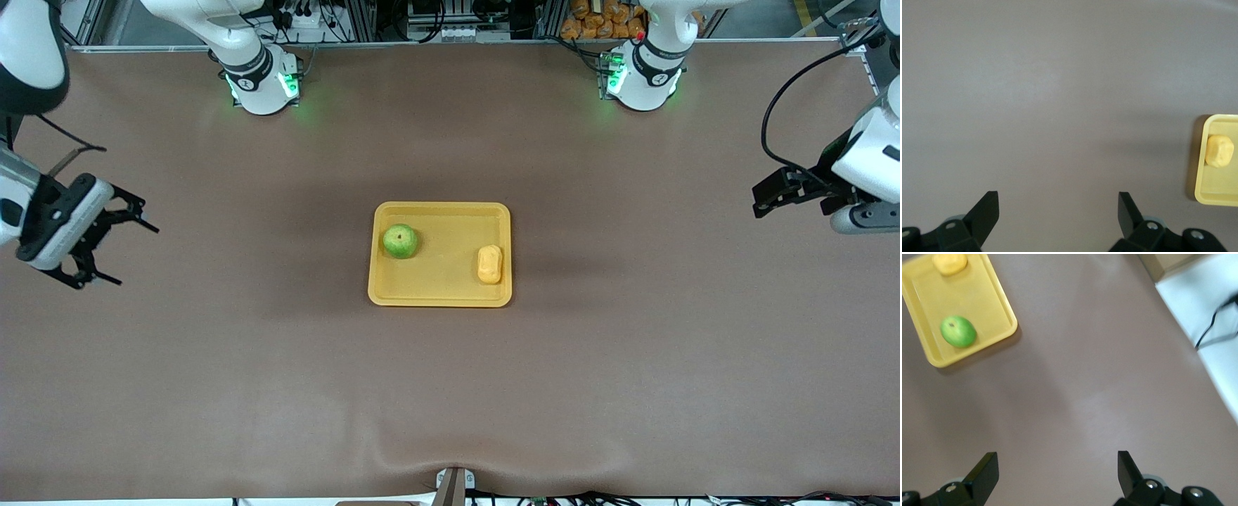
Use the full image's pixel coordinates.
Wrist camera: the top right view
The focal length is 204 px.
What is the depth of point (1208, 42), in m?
0.533
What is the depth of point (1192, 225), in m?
0.607
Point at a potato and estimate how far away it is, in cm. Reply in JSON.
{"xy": [1219, 150], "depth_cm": 53.0}
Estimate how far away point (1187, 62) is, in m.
0.544
